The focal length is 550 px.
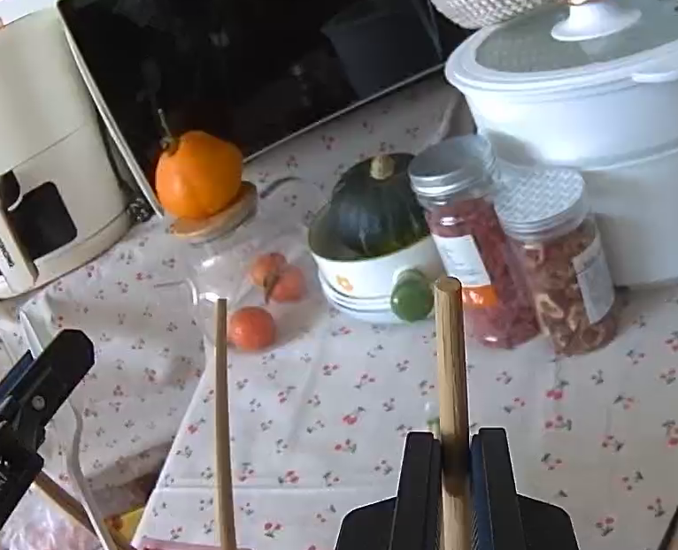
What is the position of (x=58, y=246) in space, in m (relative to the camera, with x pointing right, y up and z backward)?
(-0.325, 0.032, -0.708)

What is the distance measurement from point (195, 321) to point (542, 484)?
1.647 feet

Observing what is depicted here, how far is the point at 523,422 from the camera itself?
15.81 inches

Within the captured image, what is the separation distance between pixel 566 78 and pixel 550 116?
0.03 meters

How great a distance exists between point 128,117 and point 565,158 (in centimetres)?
42.8

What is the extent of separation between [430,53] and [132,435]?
1.848 feet

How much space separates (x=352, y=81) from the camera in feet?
2.20

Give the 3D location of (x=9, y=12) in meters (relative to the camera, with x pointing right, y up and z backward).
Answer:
(-0.454, 0.339, -0.747)

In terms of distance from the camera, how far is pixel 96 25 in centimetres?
57.2

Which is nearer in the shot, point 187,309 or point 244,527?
point 244,527

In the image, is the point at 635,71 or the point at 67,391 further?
the point at 635,71

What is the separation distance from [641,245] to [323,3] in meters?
0.40

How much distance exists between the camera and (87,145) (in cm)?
71.3

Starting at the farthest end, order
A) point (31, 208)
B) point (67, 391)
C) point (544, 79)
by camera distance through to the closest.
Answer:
point (31, 208)
point (544, 79)
point (67, 391)

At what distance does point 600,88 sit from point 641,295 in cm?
16.9

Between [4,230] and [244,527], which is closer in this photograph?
[244,527]

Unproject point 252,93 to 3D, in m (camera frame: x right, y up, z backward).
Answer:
(-0.091, 0.183, -0.647)

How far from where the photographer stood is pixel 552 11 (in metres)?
0.48

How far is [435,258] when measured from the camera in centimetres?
48.1

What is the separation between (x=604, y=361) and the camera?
412 millimetres

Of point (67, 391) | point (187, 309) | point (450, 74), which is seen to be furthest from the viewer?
point (187, 309)

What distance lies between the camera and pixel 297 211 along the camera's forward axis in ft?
2.02

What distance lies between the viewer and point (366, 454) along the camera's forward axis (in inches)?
17.34
